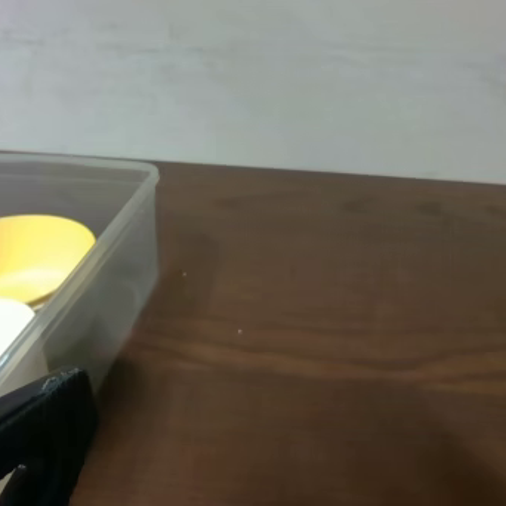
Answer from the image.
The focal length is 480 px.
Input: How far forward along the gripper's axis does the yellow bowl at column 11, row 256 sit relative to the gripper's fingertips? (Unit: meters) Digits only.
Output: 0.235
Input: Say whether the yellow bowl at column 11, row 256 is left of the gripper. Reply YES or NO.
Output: YES.
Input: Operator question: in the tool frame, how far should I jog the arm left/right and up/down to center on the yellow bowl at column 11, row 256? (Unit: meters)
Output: left 0.223 / down 0.084
